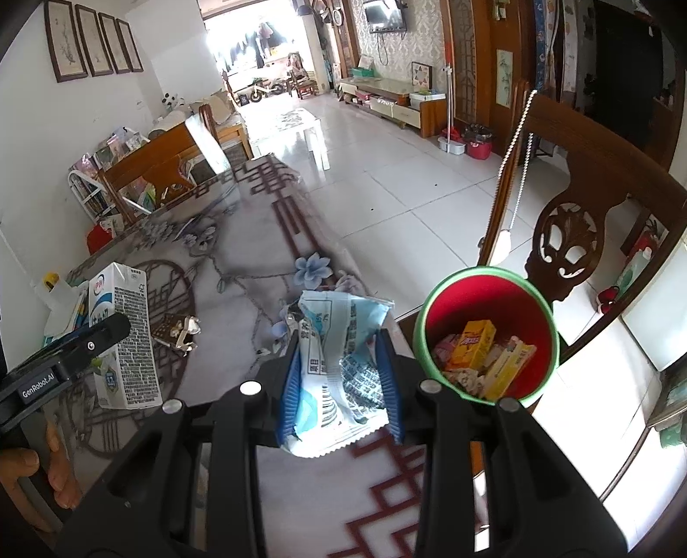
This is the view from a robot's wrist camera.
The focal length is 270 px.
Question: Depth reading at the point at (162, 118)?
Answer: ~2.01 meters

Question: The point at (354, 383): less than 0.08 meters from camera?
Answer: no

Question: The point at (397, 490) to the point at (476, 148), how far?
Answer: ~2.21 meters

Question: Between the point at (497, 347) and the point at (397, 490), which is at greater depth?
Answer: the point at (497, 347)

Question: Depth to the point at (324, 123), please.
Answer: ~2.81 meters

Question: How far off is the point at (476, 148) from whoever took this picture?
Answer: ~1.74 meters

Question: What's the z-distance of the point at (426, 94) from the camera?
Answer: ~1.97 meters

